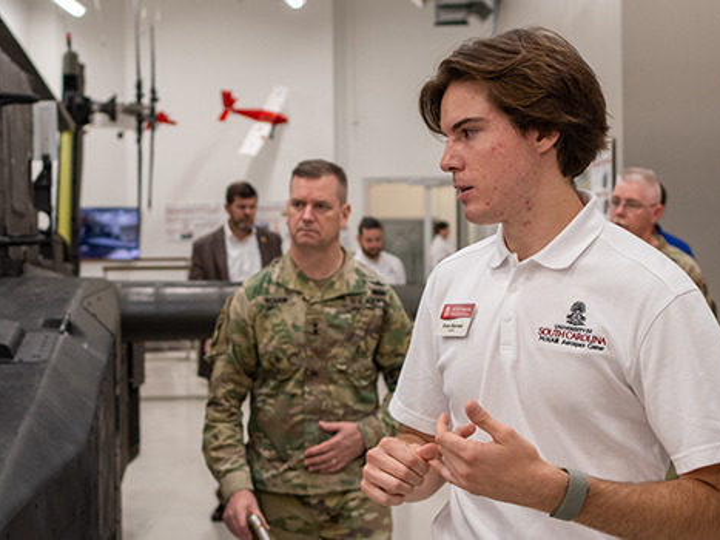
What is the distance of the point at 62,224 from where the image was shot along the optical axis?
684 centimetres

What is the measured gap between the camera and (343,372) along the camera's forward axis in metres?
3.12

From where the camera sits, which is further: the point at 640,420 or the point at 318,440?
the point at 318,440

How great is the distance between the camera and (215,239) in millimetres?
6791

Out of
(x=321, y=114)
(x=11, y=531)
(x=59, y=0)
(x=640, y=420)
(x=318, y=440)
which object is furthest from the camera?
(x=321, y=114)

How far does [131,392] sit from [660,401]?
500 cm

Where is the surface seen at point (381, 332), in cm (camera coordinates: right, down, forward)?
(7, 20, 320)

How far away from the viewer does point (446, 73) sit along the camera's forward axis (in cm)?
164

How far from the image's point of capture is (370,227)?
8.98 metres

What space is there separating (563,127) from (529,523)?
61cm

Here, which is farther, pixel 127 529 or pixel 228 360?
pixel 127 529

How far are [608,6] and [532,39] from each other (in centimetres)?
449

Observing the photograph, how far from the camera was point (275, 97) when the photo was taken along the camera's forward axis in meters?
13.8

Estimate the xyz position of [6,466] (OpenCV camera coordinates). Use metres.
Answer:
(-0.76, 0.42, 2.11)

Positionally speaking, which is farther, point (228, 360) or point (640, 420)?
point (228, 360)

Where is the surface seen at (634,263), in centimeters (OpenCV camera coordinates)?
(40, -1, 150)

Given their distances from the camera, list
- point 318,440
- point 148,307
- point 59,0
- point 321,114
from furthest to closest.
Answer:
point 321,114 > point 59,0 > point 148,307 > point 318,440

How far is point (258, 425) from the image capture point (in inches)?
124

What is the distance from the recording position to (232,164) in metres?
14.1

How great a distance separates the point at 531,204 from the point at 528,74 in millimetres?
204

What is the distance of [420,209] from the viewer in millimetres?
14040

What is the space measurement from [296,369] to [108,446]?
0.77 m

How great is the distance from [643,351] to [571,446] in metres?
0.18
